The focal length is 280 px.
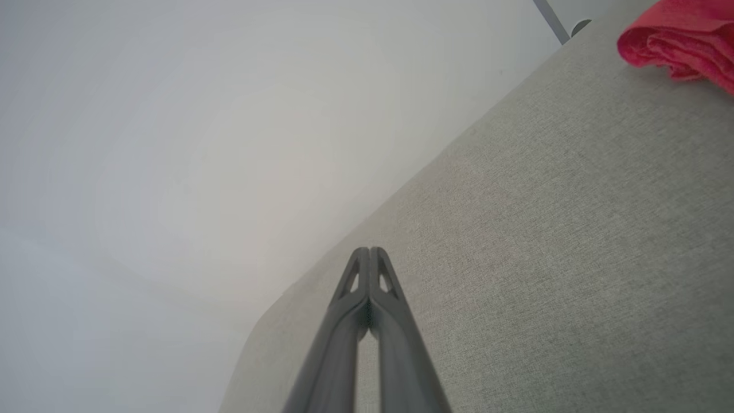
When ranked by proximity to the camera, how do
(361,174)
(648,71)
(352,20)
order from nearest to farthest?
1. (648,71)
2. (352,20)
3. (361,174)

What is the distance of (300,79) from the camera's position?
551 millimetres

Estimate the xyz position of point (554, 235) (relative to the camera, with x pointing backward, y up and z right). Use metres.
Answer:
(-0.190, -0.020, 0.129)

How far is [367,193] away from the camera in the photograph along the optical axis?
679 mm

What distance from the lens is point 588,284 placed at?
0.159 metres

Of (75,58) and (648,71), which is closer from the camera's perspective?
(648,71)

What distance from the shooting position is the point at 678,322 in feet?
0.401

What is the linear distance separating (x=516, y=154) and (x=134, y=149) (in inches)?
30.28

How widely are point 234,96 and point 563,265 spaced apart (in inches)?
24.26

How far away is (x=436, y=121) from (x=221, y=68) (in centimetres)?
44.2

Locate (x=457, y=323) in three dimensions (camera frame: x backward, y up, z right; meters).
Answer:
(-0.215, -0.089, 0.071)

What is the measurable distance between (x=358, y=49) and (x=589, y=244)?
492mm

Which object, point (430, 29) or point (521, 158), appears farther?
point (430, 29)

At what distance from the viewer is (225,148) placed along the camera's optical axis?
62.1cm

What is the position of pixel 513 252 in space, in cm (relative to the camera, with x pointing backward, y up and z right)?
(-20.8, -3.4, 11.0)

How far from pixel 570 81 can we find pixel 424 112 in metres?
0.329

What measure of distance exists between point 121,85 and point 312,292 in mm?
576

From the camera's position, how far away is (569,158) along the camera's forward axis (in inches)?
8.49

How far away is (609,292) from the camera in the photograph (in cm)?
15.0

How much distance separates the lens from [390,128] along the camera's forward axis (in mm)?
601

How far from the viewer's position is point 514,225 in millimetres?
220

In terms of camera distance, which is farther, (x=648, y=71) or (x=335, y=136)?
(x=335, y=136)

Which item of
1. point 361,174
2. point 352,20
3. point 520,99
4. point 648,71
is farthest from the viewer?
point 361,174
